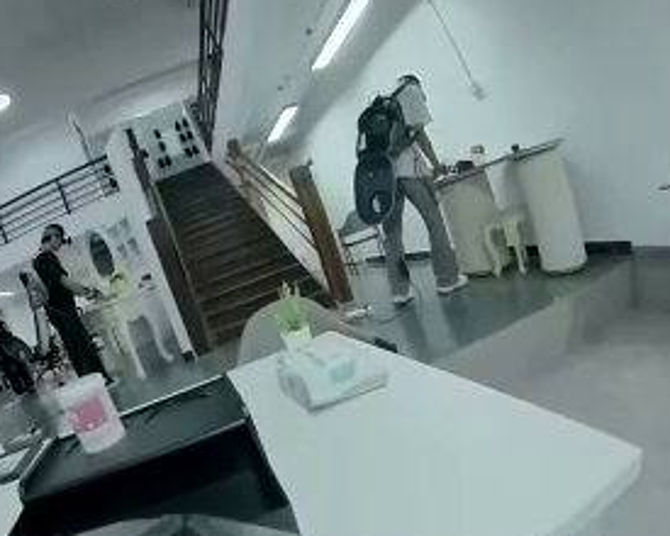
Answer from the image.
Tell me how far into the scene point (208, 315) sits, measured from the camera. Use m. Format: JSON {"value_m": 3.51}
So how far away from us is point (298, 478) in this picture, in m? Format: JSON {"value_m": 0.31}
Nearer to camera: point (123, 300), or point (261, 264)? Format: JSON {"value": "point (123, 300)"}
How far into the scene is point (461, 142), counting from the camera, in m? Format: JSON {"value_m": 3.32}
